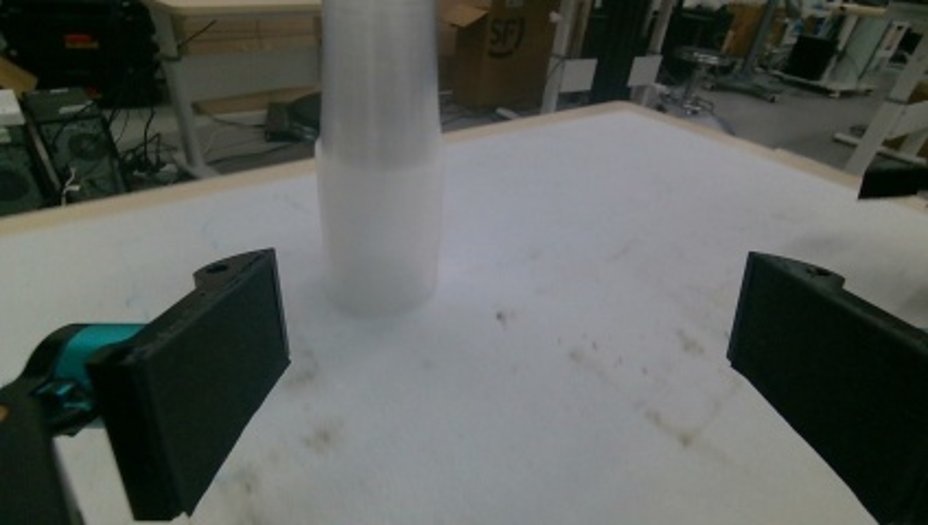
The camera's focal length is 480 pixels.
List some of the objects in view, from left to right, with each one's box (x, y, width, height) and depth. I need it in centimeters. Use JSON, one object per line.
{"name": "white desk", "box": [0, 105, 928, 420], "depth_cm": 26.7}
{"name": "black computer tower", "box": [0, 125, 55, 92], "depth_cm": 112.1}
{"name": "black computer tower", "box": [24, 88, 103, 113], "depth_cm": 127.2}
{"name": "white desk", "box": [144, 0, 178, 177], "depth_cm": 155.3}
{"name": "translucent plastic cup", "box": [317, 0, 125, 315], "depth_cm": 22.9}
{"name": "cardboard box", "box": [442, 0, 116, 107], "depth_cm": 250.1}
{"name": "black stool", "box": [663, 46, 70, 87], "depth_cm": 279.8}
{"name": "black computer tower", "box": [784, 35, 52, 46], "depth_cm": 389.4}

